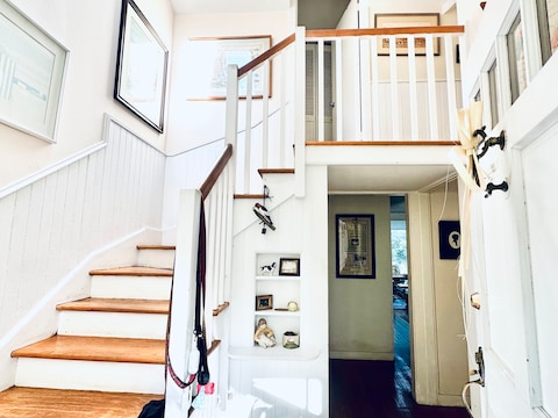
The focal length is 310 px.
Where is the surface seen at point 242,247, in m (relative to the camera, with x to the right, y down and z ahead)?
(-0.24, 0.26, 2.09)

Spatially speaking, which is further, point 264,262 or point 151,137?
point 151,137

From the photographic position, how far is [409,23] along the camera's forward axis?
327cm

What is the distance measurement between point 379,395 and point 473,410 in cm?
103

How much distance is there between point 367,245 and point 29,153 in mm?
3842

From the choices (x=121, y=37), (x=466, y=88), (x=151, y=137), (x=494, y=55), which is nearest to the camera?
(x=494, y=55)

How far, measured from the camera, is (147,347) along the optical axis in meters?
1.66

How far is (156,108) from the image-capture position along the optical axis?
311cm

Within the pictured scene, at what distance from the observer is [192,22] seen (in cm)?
350

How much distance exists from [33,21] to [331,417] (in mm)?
3403

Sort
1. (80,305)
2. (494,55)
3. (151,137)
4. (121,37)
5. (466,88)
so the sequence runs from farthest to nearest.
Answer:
1. (151,137)
2. (121,37)
3. (80,305)
4. (466,88)
5. (494,55)

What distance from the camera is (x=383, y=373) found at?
3686 mm

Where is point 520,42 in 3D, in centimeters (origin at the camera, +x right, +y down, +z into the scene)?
(63, -44, 80)

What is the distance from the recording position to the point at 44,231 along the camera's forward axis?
1835mm

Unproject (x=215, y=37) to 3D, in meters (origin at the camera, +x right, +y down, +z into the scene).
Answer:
(-0.69, -1.89, 3.47)

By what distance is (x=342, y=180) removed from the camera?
2596 mm

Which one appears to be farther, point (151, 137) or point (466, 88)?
point (151, 137)

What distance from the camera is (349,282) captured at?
4.42 meters

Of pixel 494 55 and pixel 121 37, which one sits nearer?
pixel 494 55

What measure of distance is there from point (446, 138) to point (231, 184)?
7.08 ft

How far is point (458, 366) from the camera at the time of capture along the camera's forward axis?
112 inches

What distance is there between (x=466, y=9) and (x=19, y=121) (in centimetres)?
281

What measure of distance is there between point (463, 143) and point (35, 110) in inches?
82.8
